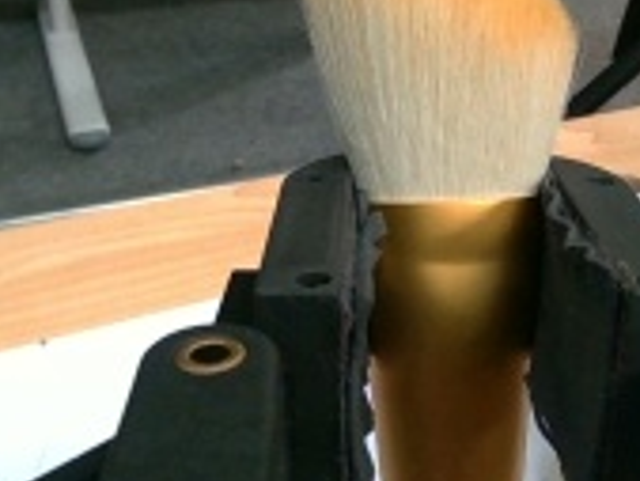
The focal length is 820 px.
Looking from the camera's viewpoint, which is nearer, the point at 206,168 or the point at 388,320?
the point at 388,320

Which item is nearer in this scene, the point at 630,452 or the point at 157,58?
the point at 630,452

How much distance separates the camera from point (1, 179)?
4.557 ft

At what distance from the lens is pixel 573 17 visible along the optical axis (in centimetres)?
202.8

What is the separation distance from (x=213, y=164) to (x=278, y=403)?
1.417 m

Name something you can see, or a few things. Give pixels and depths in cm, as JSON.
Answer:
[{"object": "makeup brush", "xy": [441, 240], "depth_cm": 8.7}]

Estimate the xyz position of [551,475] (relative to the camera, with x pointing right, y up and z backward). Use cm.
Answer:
(9.3, -9.4, -32.7)

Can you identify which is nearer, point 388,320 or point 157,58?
point 388,320

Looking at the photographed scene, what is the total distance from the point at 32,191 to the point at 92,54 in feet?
1.396

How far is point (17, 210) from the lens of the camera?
1338 mm

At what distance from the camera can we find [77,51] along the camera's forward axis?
1.603 metres

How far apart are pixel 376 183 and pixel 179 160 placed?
1.408 metres

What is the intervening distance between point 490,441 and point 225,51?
67.58 inches

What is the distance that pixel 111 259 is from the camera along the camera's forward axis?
1.389 ft

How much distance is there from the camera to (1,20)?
1741mm

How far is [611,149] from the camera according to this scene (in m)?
0.537

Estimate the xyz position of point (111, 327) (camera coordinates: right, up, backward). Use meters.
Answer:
(-0.090, -0.038, -0.367)

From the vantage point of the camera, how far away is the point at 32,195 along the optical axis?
4.495 ft
